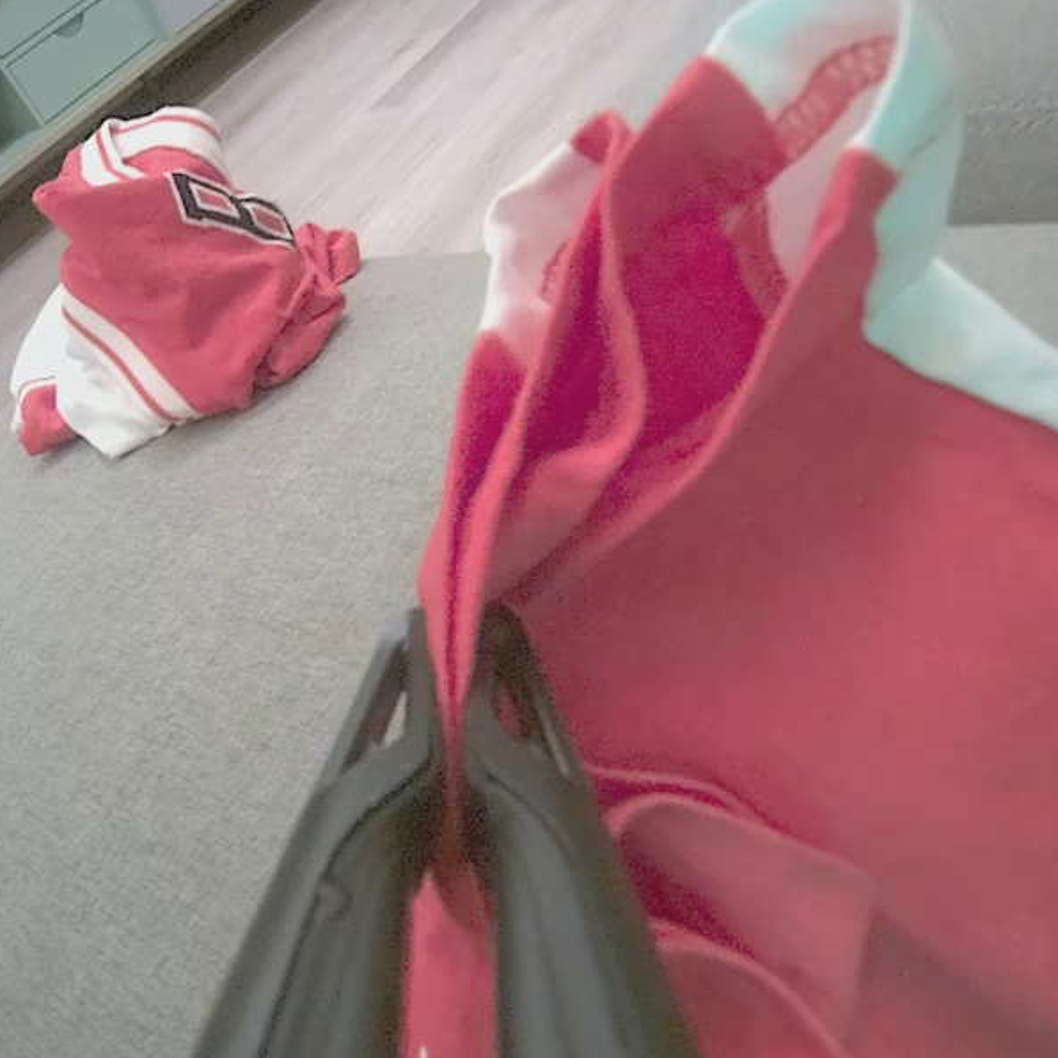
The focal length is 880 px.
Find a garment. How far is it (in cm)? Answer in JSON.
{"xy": [194, 309], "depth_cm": 35.7}
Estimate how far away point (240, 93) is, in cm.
221.0
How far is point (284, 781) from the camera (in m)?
0.225
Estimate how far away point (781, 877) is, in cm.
13.0
